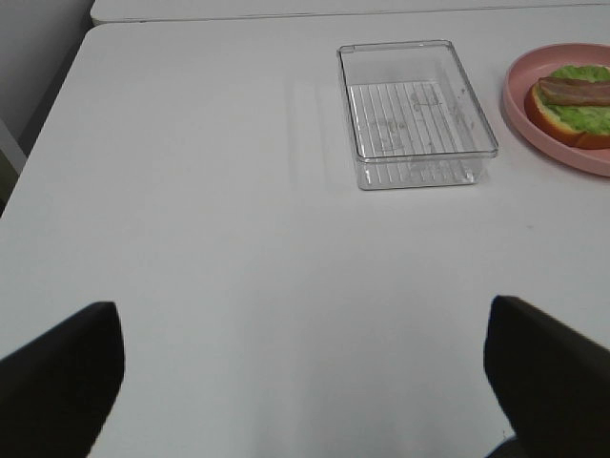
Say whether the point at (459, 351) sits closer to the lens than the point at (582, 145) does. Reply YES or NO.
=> YES
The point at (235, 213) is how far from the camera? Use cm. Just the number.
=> 45.5
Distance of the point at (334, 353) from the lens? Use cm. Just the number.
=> 36.3
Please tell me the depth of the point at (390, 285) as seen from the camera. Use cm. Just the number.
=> 40.1
